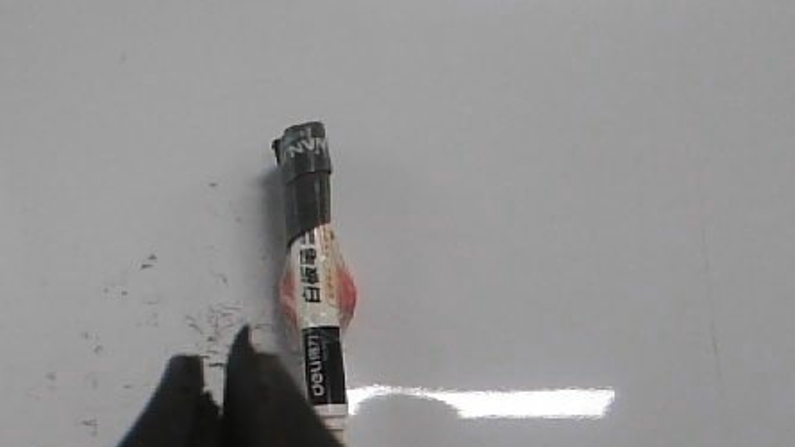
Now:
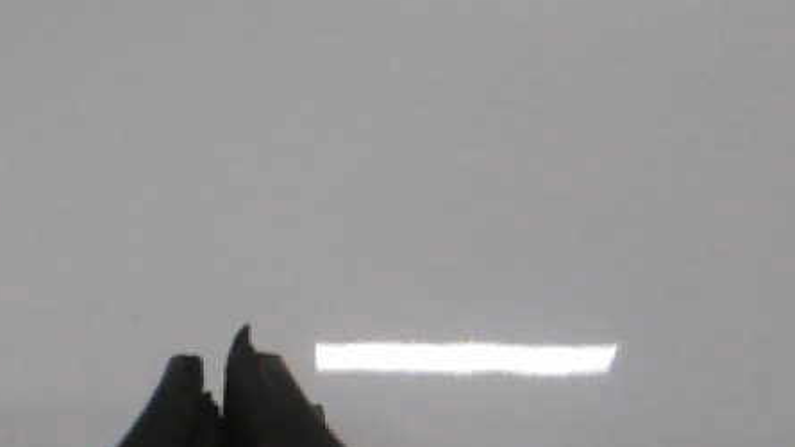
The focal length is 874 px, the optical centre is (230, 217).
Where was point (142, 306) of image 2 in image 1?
[125, 41]
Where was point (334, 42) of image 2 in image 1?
out of view
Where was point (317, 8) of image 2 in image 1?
out of view
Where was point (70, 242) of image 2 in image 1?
out of view
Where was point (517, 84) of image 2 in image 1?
out of view
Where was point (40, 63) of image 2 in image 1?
out of view
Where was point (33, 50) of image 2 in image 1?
out of view
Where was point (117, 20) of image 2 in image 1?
out of view
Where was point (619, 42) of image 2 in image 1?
out of view
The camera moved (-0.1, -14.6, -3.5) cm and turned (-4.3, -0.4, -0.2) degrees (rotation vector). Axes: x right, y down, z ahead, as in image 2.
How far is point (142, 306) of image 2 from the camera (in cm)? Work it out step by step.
Same point in image 1: (125, 41)
Lens distortion: small
Without the rotation = (125, 41) rotated by (4.3, 0.4, 0.2) degrees = (130, -29)
Shift in y = -29 - 306 = -335 px
Pixels from centre = -29 - 217 = -246 px
Depth = (focal length × move down - pixels from centre × move ahead) / shift = (874 × (-14.6) - (-246) × (-3.5)) / (-335) = (-12760.4 - 861) / (-335) = -13621.4 / (-335) = 40.7 cm
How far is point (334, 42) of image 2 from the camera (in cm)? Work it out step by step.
Same point in image 1: out of view, so can't triangulate
Depth by eye ≈ 42.7 cm
